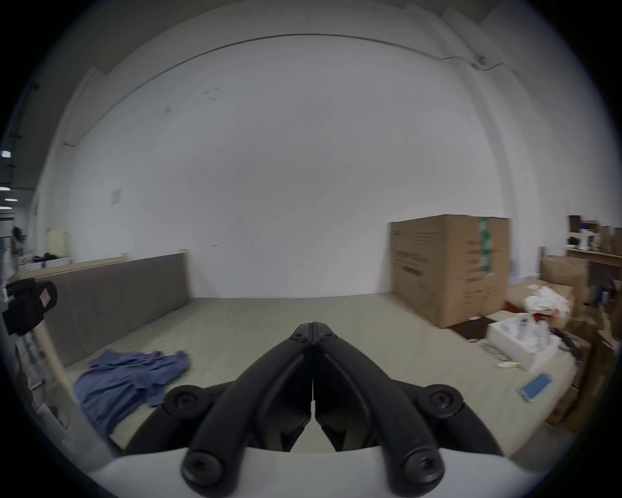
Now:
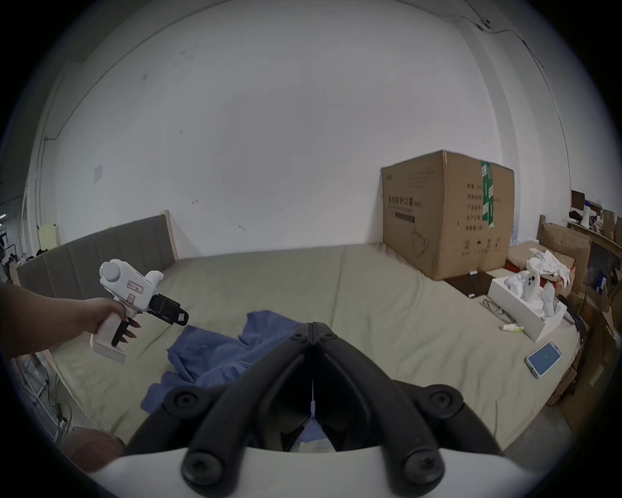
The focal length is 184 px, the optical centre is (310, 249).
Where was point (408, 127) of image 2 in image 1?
[415, 182]
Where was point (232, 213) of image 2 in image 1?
[251, 261]
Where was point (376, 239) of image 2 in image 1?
[386, 289]
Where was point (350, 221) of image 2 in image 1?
[361, 273]
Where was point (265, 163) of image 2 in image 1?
[284, 216]
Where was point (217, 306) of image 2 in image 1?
[244, 351]
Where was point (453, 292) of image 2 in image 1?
[455, 338]
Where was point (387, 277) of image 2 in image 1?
[397, 327]
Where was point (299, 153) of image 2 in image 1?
[317, 209]
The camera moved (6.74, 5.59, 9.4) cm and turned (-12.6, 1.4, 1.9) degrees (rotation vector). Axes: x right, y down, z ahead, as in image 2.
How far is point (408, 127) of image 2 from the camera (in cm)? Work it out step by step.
In image 1: (415, 182)
Lens distortion: too large to triangulate
Estimated depth ≈ 94.8 cm
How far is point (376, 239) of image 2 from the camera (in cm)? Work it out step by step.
In image 1: (386, 289)
Lens distortion: small
Corrected for the turn = (386, 289) rotated by (12.6, -1.4, -1.9) degrees = (380, 245)
Shift in y = 245 - 239 = 6 px, too small to triangulate
Estimated depth ≈ 117.8 cm
